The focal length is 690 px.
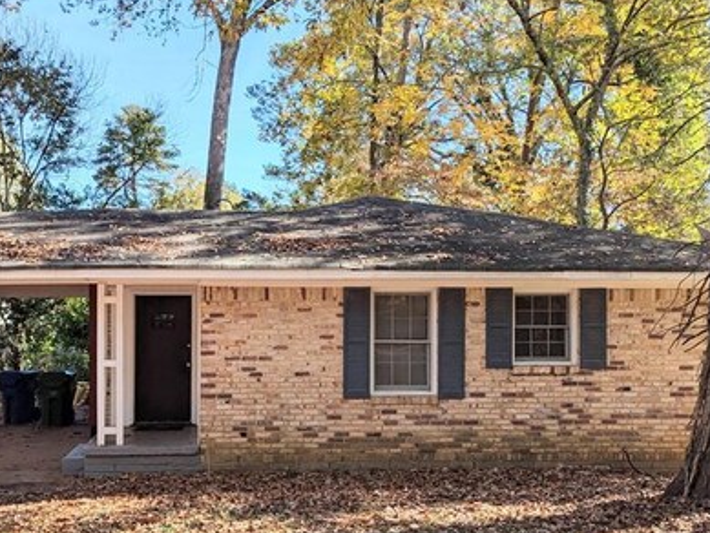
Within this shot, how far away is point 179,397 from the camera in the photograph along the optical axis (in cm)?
1071

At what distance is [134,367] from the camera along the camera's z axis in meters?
10.5

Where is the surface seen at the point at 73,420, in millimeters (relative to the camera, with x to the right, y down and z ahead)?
(-5759, 3153, 13341)

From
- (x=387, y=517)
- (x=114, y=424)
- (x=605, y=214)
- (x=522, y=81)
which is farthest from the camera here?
(x=522, y=81)

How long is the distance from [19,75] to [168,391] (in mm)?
12640

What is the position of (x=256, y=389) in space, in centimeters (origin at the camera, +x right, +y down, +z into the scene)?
(-130, 162, 885)

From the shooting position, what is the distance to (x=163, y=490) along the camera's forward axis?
767cm

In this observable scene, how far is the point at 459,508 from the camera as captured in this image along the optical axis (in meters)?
7.06

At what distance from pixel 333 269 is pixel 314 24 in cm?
901

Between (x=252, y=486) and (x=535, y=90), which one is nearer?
(x=252, y=486)

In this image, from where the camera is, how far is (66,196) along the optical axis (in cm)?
1994

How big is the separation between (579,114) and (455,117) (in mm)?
3306

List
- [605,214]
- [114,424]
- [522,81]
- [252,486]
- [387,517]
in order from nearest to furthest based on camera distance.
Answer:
[387,517], [252,486], [114,424], [605,214], [522,81]

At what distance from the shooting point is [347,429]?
899cm

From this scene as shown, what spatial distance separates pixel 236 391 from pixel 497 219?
5.20m

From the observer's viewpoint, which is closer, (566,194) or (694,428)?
(694,428)

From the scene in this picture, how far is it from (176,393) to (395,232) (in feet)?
14.1

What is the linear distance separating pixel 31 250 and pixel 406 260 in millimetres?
4980

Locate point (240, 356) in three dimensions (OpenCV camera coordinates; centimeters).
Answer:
(-151, 119, 883)

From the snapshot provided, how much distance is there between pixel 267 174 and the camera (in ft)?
82.2

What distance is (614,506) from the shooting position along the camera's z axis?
7.12m

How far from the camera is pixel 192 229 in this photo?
415 inches
